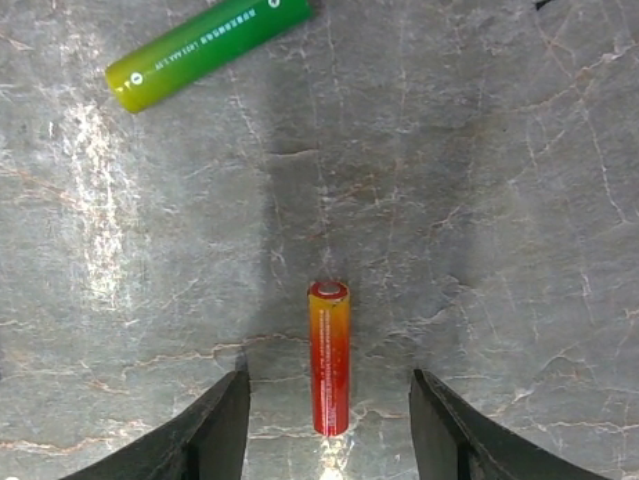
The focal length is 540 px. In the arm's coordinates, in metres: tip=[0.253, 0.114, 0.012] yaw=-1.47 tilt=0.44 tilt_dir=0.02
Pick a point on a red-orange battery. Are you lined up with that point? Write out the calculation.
Red-orange battery: pixel (331, 356)
Where the gripper would land: (326, 382)
Offset right in the image ≈ 0.001 m
Offset up in the image ≈ 0.011 m
Image right, in the arm's axes = (cos(yaw), sin(yaw)) = (cos(-1.47), sin(-1.47)) = (0.101, -0.995)
Image up, in the arm's axes = (-sin(yaw), cos(yaw)) = (0.995, 0.101)
Move = offset right * image right + offset up * image up = 0.001 * (0.101, -0.995) + 0.011 * (0.995, 0.101) = (0.011, 0.000) m
Target = tip + move = (0.253, 0.114) + (0.011, 0.000) = (0.264, 0.114) m
Length of the move = sqrt(0.011^2 + 0.000^2) = 0.011 m
Lined up (within 0.02 m)? 0.011 < 0.02, so yes
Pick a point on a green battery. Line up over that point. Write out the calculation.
Green battery: pixel (208, 46)
Where the gripper would land: (326, 382)
Offset right in the image ≈ -0.023 m
Offset up in the image ≈ 0.083 m
Image right, in the arm's axes = (cos(yaw), sin(yaw)) = (cos(-1.47), sin(-1.47)) = (0.101, -0.995)
Image up, in the arm's axes = (-sin(yaw), cos(yaw)) = (0.995, 0.101)
Move = offset right * image right + offset up * image up = -0.023 * (0.101, -0.995) + 0.083 * (0.995, 0.101) = (0.080, 0.031) m
Target = tip + move = (0.253, 0.114) + (0.080, 0.031) = (0.333, 0.145) m
Length of the move = sqrt(0.080^2 + 0.031^2) = 0.086 m
Lined up already (within 0.02 m)? 0.086 >= 0.02, so no
